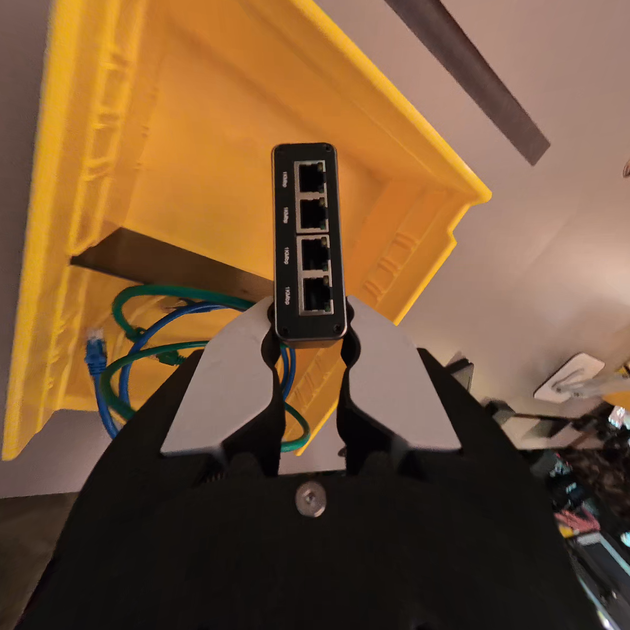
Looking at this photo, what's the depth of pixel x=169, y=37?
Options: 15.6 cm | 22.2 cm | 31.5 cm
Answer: 15.6 cm
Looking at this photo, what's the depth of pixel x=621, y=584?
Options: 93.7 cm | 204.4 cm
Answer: 93.7 cm
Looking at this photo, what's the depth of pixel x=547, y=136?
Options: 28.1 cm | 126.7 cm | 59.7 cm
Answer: 28.1 cm
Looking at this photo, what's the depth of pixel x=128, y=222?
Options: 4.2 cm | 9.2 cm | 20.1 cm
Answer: 20.1 cm
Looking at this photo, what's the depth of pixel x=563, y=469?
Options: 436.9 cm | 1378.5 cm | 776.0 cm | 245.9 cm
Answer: 245.9 cm
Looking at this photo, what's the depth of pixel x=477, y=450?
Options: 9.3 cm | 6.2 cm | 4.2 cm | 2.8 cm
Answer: 6.2 cm
